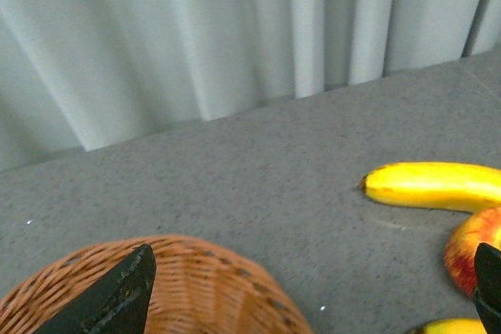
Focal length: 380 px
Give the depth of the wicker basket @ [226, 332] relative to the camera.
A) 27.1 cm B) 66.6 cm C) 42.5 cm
A) 27.1 cm
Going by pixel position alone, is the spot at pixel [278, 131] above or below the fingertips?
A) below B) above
B) above
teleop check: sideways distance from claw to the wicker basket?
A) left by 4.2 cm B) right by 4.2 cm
A) left by 4.2 cm
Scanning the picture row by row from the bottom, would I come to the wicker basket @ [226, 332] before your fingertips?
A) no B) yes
B) yes
